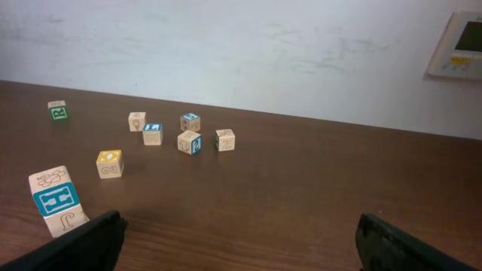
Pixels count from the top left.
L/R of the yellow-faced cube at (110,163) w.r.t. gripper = Left.
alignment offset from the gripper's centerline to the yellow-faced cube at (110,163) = 19.0 centimetres to the left, then 11.6 centimetres down.
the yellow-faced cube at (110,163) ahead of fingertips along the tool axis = 23.4 centimetres.
